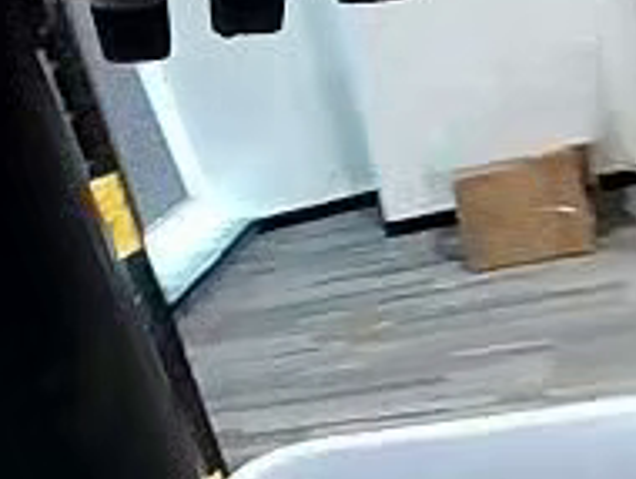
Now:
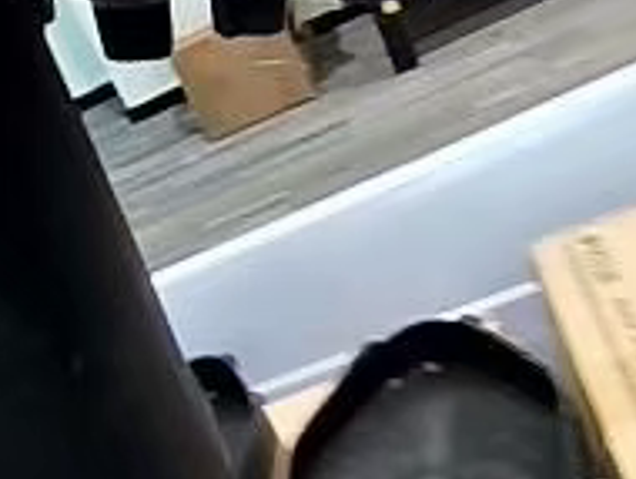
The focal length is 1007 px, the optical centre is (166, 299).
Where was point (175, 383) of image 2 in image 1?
on the gripper
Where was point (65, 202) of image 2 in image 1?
on the gripper
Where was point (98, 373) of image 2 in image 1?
on the gripper
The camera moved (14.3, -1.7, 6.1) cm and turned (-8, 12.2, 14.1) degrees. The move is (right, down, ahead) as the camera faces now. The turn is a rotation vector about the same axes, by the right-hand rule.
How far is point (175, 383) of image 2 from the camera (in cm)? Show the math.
Match in image 1: it moves with the camera, so can't triangulate
Estimated depth ≈ 7.1 cm
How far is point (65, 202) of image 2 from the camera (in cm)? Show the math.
Match in image 1: it moves with the camera, so can't triangulate
Estimated depth ≈ 6.1 cm
